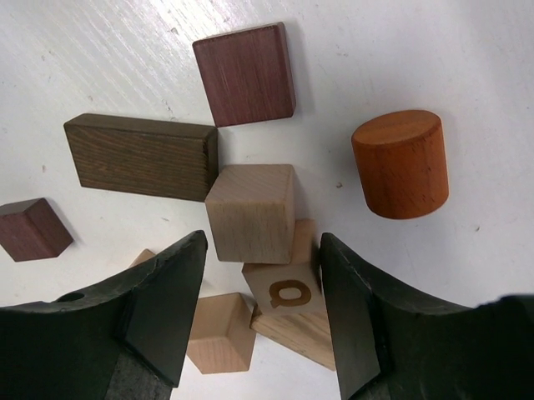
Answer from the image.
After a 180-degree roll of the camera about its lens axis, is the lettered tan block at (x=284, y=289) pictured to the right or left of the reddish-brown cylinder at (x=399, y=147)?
Right

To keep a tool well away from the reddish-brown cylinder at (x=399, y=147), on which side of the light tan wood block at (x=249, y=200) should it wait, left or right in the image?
Left

